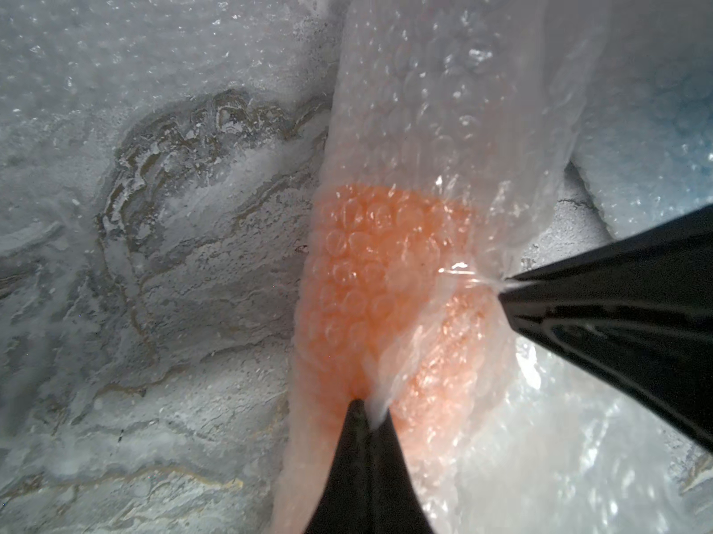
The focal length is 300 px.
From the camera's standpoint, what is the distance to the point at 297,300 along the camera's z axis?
17.3 cm

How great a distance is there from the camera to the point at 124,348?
166 mm

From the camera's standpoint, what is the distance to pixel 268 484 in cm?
16.9

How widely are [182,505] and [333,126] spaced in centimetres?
21.0

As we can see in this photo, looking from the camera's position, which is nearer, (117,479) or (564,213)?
(117,479)

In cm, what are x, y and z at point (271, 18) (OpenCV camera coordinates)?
(-5.1, -14.1, 17.9)

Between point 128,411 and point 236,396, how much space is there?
2.11 inches

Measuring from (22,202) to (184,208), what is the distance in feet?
0.261

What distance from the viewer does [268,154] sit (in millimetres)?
176

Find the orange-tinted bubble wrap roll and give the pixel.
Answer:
[381,278]

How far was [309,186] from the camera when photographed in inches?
6.95

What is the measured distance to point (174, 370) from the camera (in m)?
0.168

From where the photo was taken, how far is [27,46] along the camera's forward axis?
0.549ft

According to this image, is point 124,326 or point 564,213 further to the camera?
point 564,213

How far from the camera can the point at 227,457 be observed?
0.551 ft

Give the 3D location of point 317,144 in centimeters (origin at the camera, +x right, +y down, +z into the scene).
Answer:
(-2.3, -6.9, 17.8)

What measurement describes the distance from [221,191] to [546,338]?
16.9 cm
